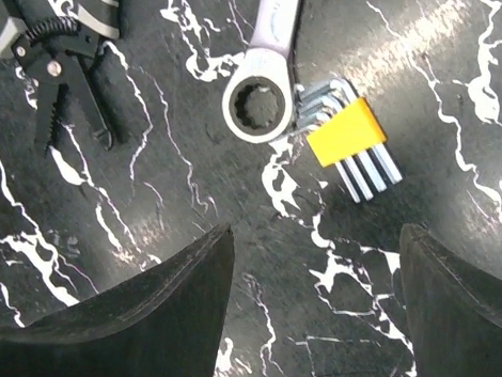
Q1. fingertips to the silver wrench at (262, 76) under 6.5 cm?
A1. no

